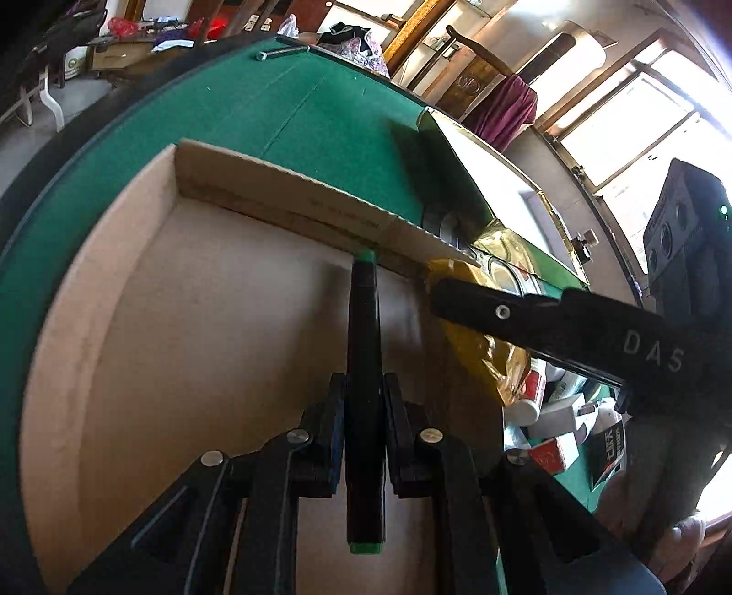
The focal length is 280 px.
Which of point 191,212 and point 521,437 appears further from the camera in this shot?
point 521,437

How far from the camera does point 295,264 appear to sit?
14.7 cm

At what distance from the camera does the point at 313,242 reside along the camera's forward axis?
0.157 metres

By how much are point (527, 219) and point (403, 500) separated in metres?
0.483

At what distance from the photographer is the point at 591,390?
21.7cm

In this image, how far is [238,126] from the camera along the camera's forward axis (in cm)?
17.8

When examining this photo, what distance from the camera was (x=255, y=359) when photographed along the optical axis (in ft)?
0.386

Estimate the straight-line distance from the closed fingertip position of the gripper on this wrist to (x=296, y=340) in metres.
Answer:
0.038

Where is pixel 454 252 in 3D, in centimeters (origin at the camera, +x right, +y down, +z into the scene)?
(5.7, -3.5, 16.8)

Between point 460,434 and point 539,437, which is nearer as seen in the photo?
point 460,434

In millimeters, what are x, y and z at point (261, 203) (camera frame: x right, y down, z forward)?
(-56, -56, 138)

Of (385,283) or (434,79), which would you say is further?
(434,79)

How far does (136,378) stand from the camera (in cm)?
8.6

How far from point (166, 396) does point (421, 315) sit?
149 millimetres

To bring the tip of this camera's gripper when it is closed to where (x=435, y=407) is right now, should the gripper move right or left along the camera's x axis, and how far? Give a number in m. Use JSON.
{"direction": "right", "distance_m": 0.041}

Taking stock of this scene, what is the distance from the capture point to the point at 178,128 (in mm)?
147

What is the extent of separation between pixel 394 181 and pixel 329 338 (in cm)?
17.6

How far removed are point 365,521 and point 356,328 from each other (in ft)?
0.257

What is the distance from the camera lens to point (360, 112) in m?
0.286

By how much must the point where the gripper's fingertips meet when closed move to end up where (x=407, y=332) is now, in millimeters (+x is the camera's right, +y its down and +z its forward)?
(26, -21, 36)

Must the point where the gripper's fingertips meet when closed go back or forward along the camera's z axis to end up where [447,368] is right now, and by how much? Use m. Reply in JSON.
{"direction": "forward", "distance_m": 0.036}

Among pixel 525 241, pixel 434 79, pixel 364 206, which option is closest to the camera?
pixel 364 206

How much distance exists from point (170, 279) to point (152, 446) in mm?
76

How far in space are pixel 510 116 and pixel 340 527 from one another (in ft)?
4.349

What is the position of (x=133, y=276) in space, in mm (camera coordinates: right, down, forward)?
(-110, -15, 100)

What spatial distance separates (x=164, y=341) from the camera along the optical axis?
0.099m

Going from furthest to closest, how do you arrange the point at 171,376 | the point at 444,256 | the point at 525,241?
the point at 525,241
the point at 444,256
the point at 171,376
